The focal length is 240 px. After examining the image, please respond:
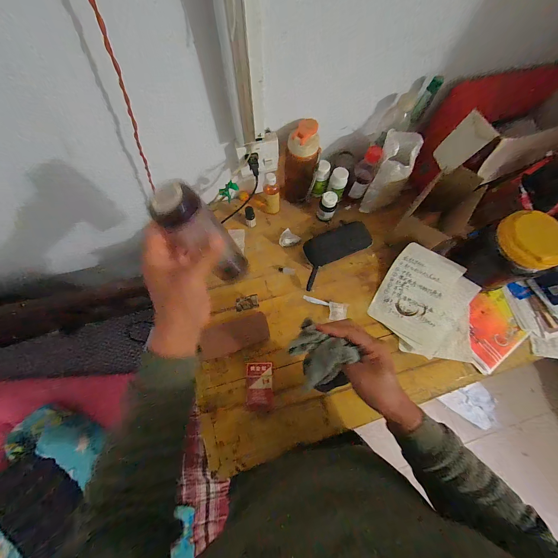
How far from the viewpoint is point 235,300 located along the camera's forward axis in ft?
1.793

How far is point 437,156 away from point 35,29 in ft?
2.378

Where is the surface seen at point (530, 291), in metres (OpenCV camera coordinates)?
(0.581, 0.030, 0.557)

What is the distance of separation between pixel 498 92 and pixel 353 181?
0.922ft

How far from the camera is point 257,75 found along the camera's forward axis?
362 mm

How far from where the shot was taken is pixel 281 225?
627 mm

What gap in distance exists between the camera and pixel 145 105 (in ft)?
1.414

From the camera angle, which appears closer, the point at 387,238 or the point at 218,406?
the point at 218,406

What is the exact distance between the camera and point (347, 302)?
55.5cm

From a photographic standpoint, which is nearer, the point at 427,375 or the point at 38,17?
the point at 38,17

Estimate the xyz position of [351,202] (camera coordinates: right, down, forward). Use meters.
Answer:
(0.188, -0.198, 0.621)

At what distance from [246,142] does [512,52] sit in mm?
456

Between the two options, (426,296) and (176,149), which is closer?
(176,149)

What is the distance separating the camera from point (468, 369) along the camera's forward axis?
0.514 meters

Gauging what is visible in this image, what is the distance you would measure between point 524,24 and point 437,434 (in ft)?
2.025

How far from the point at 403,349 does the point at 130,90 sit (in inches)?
28.22

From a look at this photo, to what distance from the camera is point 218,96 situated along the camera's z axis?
385mm

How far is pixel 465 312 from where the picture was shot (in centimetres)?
53.8

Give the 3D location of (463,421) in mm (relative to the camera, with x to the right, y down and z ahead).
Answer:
(1001, 777, 1308)

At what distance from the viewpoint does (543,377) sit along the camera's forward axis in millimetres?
1329

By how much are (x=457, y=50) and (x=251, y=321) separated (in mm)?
643
